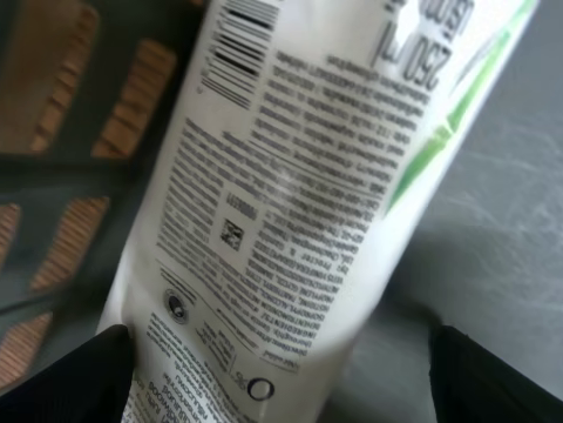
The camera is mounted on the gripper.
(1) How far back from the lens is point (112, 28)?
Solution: around 6.7 cm
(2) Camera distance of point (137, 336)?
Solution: around 9.0 cm
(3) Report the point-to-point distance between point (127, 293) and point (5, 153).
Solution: around 4.1 cm
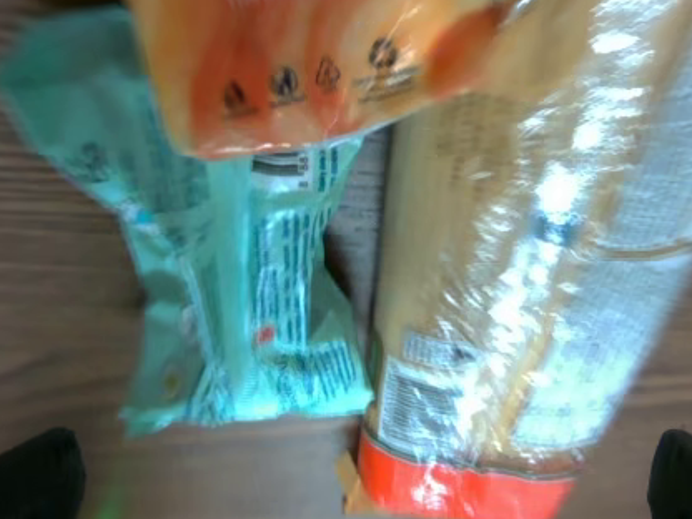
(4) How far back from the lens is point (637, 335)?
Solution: around 14.2 cm
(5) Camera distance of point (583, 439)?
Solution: around 17.4 cm
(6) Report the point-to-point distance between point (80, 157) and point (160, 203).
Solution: around 1.8 cm
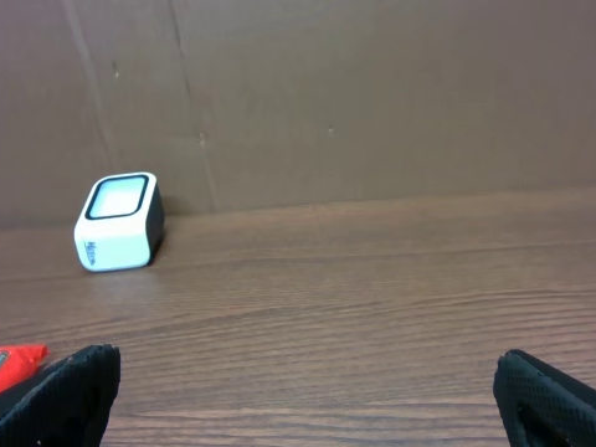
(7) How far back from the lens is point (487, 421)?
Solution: around 27.2 cm
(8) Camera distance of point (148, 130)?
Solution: around 60.4 cm
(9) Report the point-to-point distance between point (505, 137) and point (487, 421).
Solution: around 45.1 cm
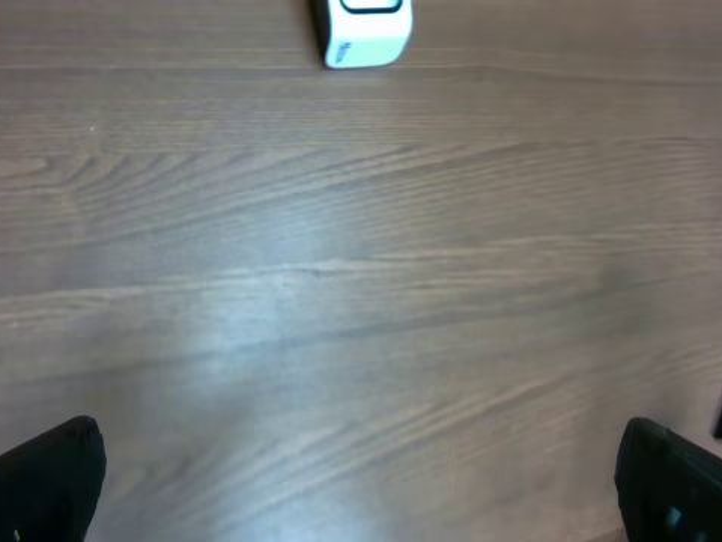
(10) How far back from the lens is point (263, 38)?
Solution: around 51.9 cm
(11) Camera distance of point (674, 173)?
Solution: around 68.1 cm
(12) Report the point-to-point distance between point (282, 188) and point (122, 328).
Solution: around 20.1 cm
